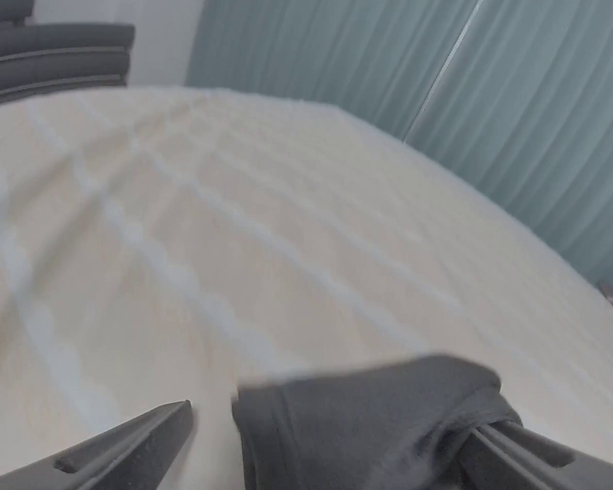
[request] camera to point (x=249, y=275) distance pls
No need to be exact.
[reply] Roughly 16 centimeters.
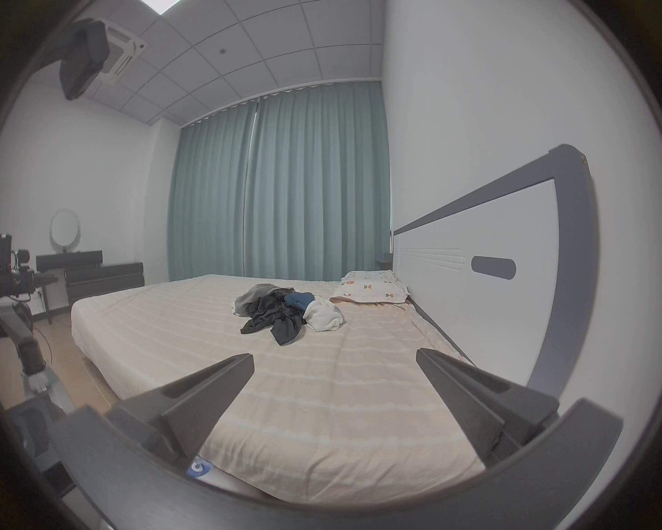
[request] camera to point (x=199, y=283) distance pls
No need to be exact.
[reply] Roughly 133 centimeters.
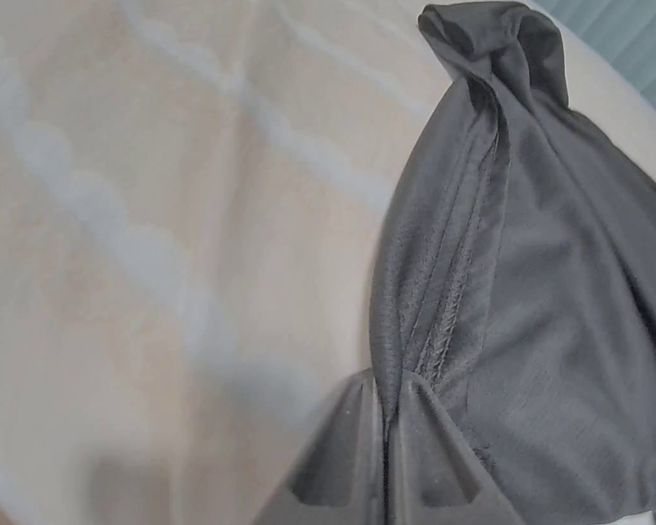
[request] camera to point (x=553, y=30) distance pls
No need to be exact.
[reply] Roughly 18 centimeters.
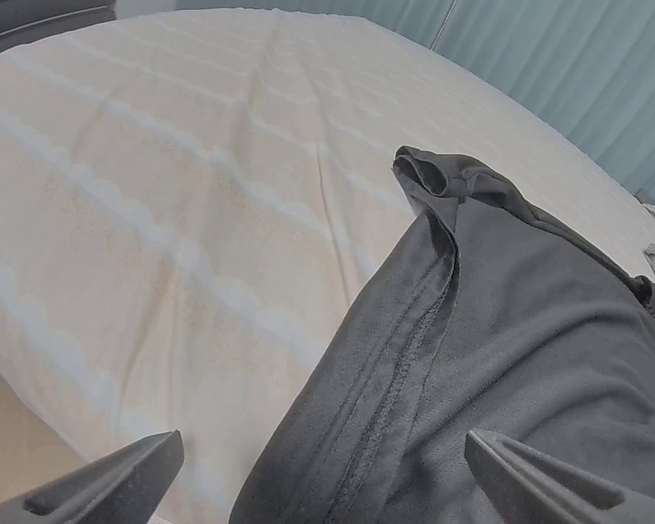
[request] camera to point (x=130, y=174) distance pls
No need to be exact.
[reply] Roughly 17 centimeters.
